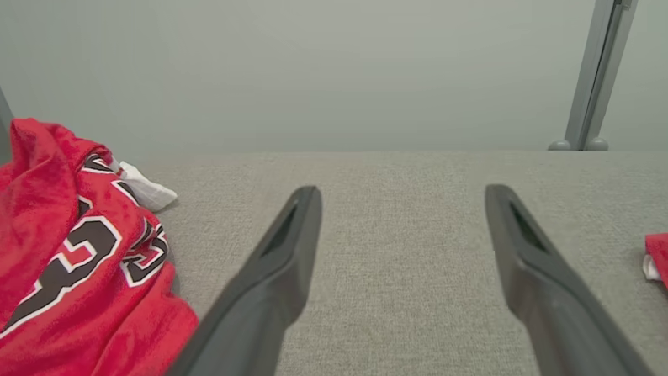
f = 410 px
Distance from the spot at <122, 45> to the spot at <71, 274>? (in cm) I get 55.5 centimetres.
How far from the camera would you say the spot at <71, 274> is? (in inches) Approximately 10.0 inches.
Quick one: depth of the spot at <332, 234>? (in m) That's 0.312 metres.
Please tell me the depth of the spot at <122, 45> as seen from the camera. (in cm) About 70.1 centimetres from the camera.
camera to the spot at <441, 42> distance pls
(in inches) Somewhere near 24.4 inches.
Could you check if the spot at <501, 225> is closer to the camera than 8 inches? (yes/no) Yes
